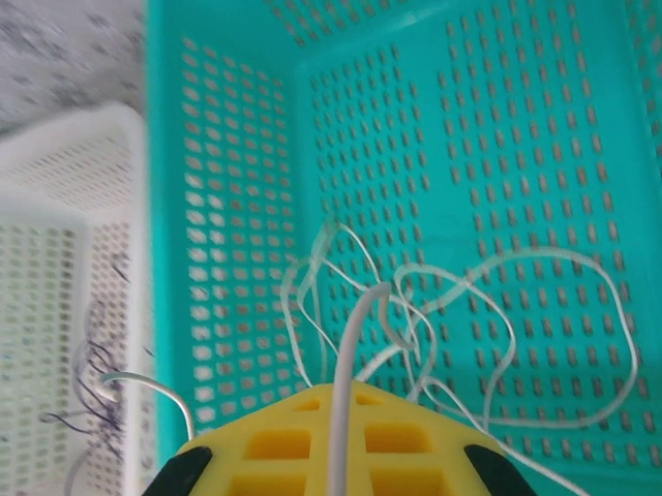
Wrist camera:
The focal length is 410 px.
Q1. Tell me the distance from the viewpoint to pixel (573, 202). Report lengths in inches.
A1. 8.2 inches, roughly.

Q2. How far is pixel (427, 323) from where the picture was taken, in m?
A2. 0.233 meters.

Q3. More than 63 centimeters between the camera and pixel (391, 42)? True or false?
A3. False.

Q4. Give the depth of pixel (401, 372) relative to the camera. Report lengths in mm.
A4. Maybe 245 millimeters.

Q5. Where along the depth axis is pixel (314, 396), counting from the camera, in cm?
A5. Maybe 8.3 centimeters.

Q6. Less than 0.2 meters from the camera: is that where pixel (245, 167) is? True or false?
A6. False.

